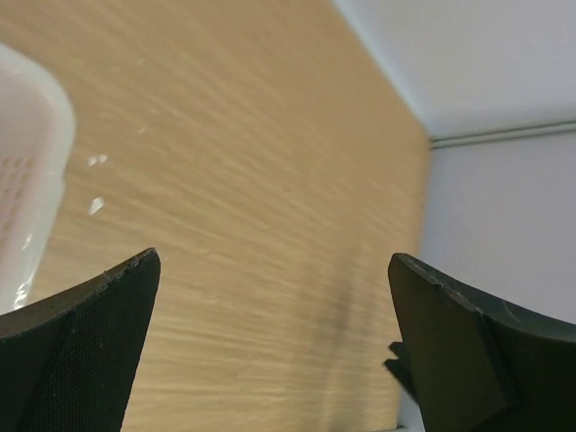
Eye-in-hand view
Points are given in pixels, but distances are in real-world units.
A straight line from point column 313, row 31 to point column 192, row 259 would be 41.5 centimeters long.
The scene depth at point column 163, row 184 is 40.5 centimeters.
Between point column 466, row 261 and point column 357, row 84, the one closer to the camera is point column 357, row 84.
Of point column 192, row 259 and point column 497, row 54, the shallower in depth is point column 192, row 259.
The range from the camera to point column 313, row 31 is 61.1 centimeters.
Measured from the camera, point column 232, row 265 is 47.8 centimeters away.
